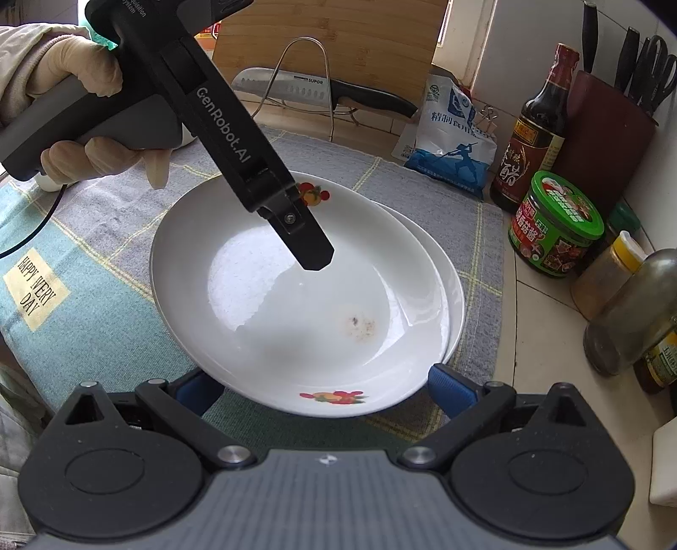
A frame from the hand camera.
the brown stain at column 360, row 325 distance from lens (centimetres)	17.1
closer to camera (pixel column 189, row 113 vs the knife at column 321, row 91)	pixel column 189, row 113
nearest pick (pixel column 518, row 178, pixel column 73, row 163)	pixel column 73, row 163
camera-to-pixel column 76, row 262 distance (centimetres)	23.0
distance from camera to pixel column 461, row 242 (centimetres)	30.2
